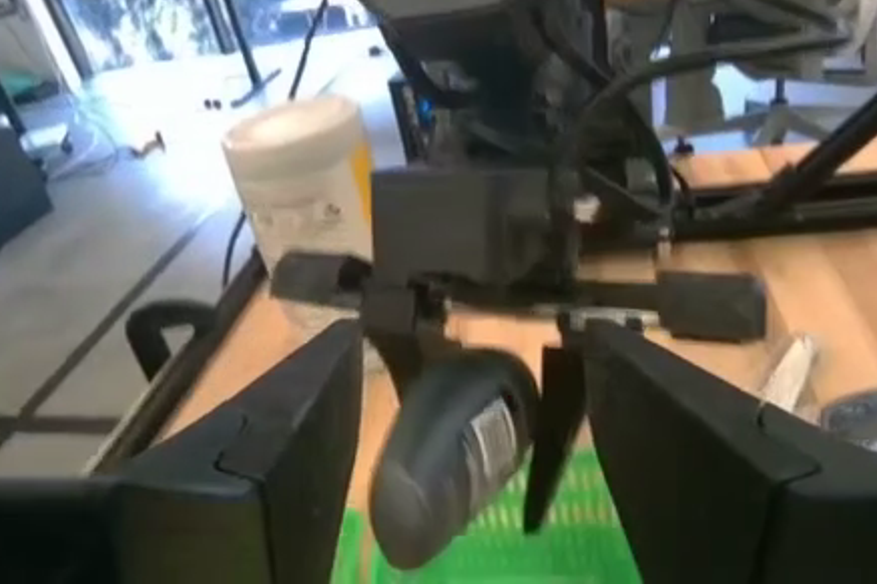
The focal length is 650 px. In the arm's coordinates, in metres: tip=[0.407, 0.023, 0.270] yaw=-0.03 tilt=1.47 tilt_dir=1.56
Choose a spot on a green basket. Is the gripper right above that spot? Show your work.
Green basket: at (576, 550)
Where the gripper would land: below the image
Gap right in the image ≈ 0.018 m
Gap up in the image ≈ 0.158 m
Image right, in the arm's axes = (cos(yaw), sin(yaw)) = (cos(-0.03), sin(-0.03)) = (1.000, -0.030)
Image up, in the arm's axes = (-sin(yaw), cos(yaw)) = (0.030, 1.000)
Move = gap right × image right + gap up × image up = 0.018 × (1.000, -0.030) + 0.158 × (0.030, 1.000) = (0.023, 0.157) m
Goal = tip + move = (0.407, 0.023) + (0.023, 0.157) = (0.430, 0.180) m
Distance to move = √(0.023² + 0.157²) = 0.159 m
Lined up (within 0.02 m)? 0.159 ≥ 0.02, so no
